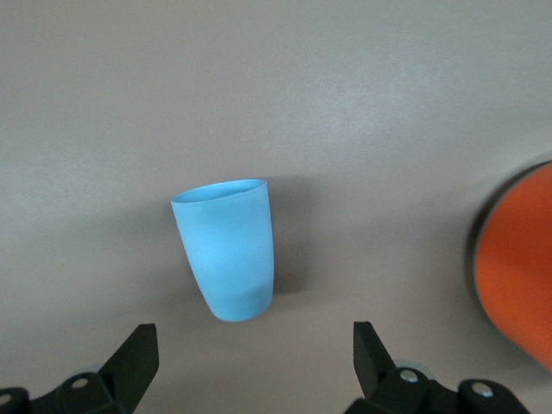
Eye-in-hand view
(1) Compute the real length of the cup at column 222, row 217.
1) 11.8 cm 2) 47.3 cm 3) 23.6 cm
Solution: 1) 11.8 cm
